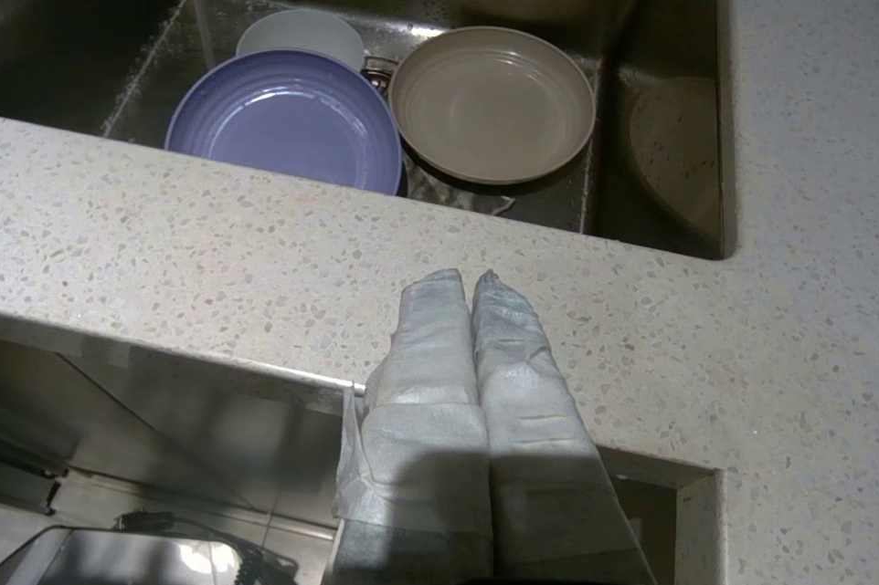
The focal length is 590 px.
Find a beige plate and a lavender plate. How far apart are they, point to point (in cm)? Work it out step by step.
Beige plate: pixel (492, 103), depth ≈ 58.5 cm
Lavender plate: pixel (285, 115), depth ≈ 51.3 cm
Gap across the image ≈ 19.4 cm
Depth gap = 58.5 - 51.3 = 7.2 cm
Straight-line distance = √(gap across the image² + depth gap²) = √(19.4² + 7.2²) = 20.7 cm
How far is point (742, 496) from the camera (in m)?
0.227
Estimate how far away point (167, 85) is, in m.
0.588
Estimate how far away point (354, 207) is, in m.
0.276
